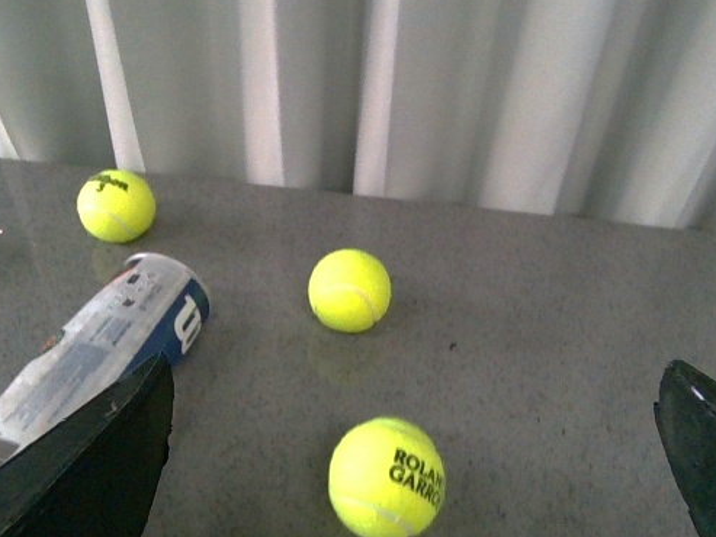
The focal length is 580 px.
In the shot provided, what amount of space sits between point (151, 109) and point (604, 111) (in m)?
0.493

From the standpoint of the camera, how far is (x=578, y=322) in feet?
1.702

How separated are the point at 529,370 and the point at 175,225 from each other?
1.216 feet

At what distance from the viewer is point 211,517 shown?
0.352m

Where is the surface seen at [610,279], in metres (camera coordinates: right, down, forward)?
(0.252, 0.011, 0.575)

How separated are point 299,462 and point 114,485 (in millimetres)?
319

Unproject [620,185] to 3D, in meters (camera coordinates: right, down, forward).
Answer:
(0.310, -0.099, 0.675)

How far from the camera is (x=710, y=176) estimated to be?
2.116 feet

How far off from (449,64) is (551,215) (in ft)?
0.703

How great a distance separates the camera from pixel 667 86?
1.946 feet

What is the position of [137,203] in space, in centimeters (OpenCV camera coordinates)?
(-20.7, -6.1, 53.8)

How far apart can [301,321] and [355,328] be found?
5.1cm

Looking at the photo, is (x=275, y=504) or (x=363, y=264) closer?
(x=275, y=504)

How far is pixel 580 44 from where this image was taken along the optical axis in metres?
0.547

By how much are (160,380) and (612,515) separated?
366 millimetres

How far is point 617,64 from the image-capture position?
58.2 cm

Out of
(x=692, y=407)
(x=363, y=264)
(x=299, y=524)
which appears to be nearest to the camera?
(x=692, y=407)

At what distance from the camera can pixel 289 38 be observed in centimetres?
55.6

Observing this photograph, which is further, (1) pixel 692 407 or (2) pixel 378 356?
(2) pixel 378 356

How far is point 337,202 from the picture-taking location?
2.145 ft

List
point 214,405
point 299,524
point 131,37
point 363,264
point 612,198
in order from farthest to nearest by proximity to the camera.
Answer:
point 612,198 → point 131,37 → point 363,264 → point 214,405 → point 299,524

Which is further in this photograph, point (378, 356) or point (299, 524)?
point (378, 356)

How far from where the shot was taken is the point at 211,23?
1.933 feet
